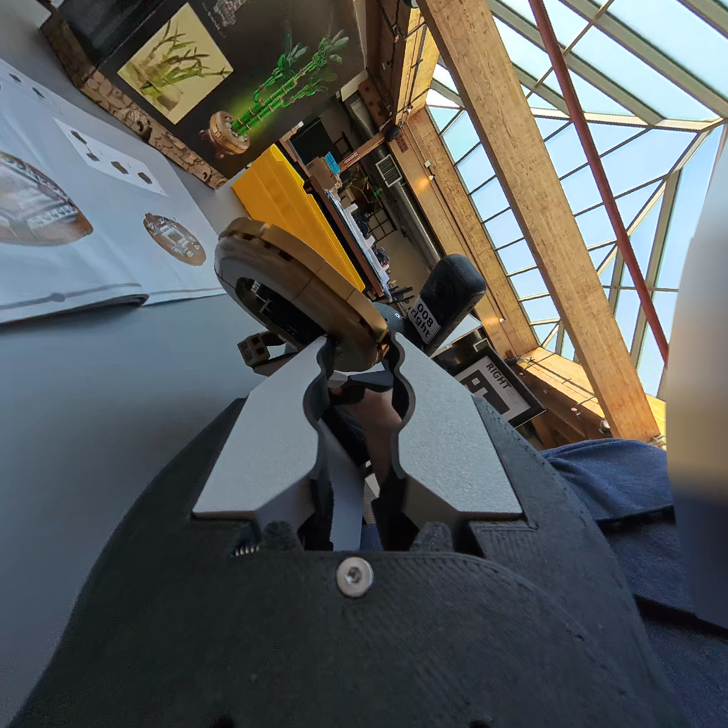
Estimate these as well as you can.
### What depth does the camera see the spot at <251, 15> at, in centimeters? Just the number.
28.0

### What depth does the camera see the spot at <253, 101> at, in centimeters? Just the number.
35.4

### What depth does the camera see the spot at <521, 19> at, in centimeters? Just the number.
458.3

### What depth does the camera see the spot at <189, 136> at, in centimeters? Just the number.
34.7

